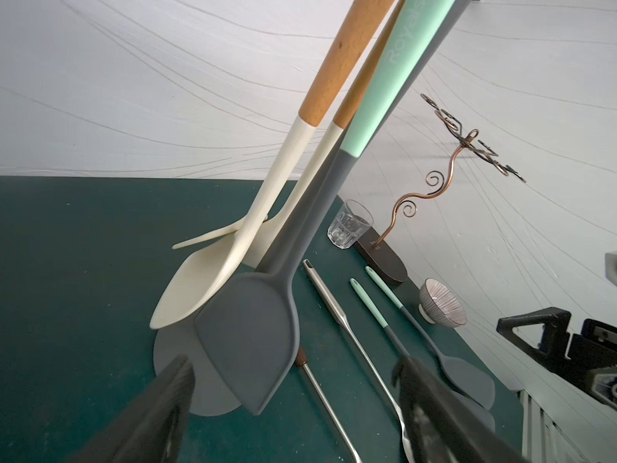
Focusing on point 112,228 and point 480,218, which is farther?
point 480,218

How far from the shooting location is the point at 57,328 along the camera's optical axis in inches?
9.88

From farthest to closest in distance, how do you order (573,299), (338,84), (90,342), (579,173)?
1. (573,299)
2. (579,173)
3. (90,342)
4. (338,84)

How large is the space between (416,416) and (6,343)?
34.1cm

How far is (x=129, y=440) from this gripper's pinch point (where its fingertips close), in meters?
0.052

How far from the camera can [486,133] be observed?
61.6 centimetres

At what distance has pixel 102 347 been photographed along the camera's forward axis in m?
0.262

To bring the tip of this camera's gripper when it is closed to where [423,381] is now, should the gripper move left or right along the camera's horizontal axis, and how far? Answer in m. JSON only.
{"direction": "right", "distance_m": 0.040}

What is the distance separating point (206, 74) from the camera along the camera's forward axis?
40.4 cm

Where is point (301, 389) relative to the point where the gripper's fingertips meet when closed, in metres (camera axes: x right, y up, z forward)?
(-0.005, -0.149, 0.256)

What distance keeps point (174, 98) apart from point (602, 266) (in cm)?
84.1

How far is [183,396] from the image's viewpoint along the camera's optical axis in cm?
8.7

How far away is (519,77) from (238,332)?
0.726 metres

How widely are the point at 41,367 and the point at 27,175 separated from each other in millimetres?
261

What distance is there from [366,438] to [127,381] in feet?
0.988

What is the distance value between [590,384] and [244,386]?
347 millimetres

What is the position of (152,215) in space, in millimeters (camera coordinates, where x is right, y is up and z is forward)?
(-249, 24, 400)

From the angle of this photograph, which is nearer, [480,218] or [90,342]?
[90,342]

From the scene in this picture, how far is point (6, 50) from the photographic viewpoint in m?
0.252

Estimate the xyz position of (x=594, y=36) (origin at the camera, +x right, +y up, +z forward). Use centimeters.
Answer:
(52.8, 33.7, 49.5)

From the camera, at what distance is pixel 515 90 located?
573 mm

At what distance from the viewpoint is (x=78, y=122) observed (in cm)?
33.6

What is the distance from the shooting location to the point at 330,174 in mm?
150

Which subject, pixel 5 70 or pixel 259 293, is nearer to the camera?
pixel 259 293

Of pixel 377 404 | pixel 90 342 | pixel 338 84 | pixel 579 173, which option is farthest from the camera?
pixel 579 173

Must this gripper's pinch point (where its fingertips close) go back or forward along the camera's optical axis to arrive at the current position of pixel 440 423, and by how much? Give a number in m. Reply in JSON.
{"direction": "back", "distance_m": 0.023}

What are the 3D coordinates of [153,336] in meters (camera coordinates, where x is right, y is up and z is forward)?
(-0.180, -0.113, 0.294)
